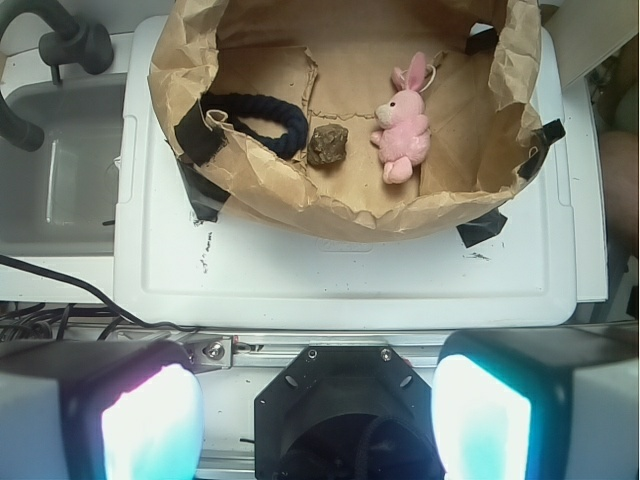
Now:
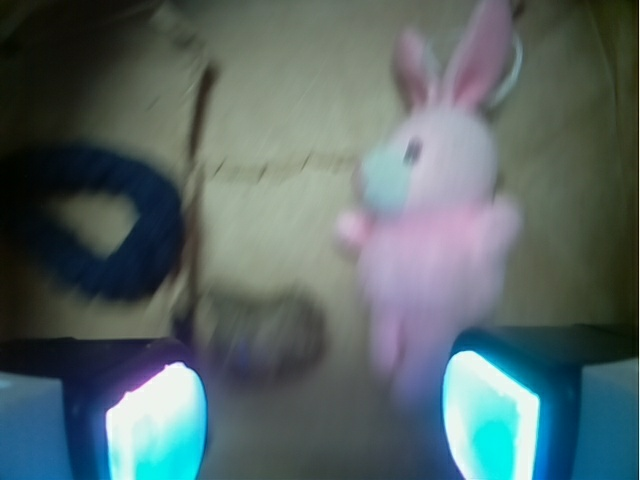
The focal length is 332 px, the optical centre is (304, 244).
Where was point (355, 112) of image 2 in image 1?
[374, 98]
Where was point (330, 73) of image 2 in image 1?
[365, 82]
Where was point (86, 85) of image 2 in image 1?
[260, 72]
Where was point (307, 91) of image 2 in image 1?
[355, 88]
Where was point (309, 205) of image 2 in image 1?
[354, 131]
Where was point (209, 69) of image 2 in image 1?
[317, 75]
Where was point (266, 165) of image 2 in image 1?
[337, 115]
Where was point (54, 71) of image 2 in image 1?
[243, 63]
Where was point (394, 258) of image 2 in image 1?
[387, 143]
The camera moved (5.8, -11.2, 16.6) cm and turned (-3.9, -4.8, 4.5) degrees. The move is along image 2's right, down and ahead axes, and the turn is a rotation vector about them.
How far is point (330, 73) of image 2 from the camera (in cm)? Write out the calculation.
Same point in image 1: (365, 82)
Lens distortion: small
Corrected for the turn = (365, 82) rotated by (3.9, 4.8, -4.5) degrees = (382, 44)
Disparity in x = 382 - 330 = 52 px
Pixels from centre = 382 - 304 = 78 px
Depth = (focal length · move right - pixels from centre · move ahead) / disparity = (332 · 5.8 - 78 · 16.6) / 52 = (1925.6 - 1294.8) / 52 = 630.8 / 52 = 12.1 cm
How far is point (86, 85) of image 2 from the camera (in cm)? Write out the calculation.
Same point in image 1: (260, 72)
Lens distortion: too large to triangulate
Estimated depth ≈ 12.5 cm
